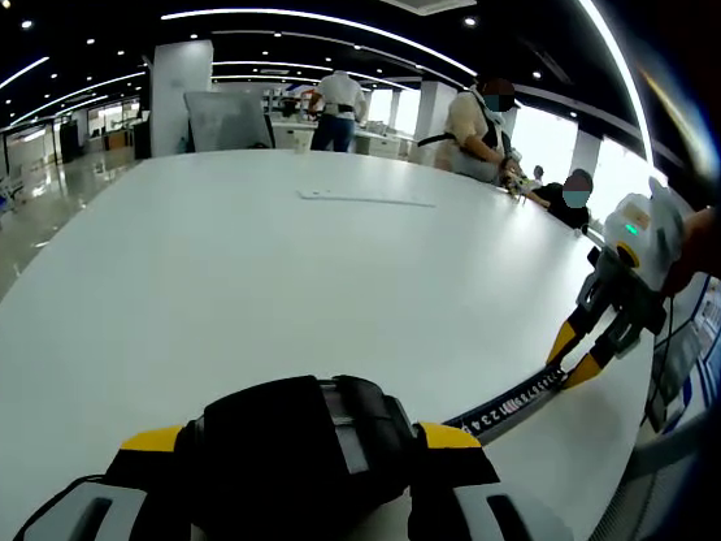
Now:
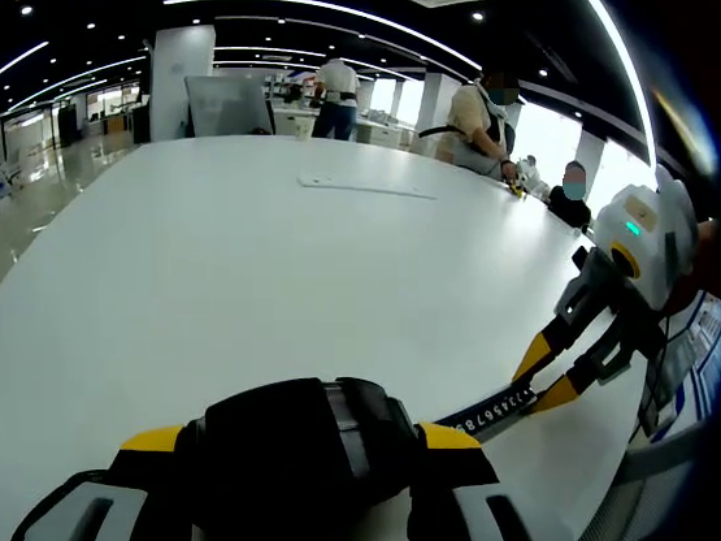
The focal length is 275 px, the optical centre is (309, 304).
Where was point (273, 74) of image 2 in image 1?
[271, 88]
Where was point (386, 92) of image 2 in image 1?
[383, 103]
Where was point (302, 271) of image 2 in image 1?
[304, 280]
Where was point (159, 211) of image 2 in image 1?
[160, 225]
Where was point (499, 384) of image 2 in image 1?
[507, 387]
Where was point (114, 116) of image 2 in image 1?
[115, 132]
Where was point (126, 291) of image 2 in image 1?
[128, 303]
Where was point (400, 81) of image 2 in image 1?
[397, 91]
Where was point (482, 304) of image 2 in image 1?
[486, 308]
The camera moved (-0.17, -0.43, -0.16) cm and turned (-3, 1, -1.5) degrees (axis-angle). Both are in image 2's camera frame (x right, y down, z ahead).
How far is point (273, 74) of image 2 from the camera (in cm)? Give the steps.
Match in image 1: (271, 88)
Lens distortion: too large to triangulate
Estimated depth ~ 395.7 cm
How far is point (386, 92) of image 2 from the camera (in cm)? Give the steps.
Match in image 1: (383, 103)
Lens distortion: too large to triangulate
Estimated depth ~ 464.5 cm
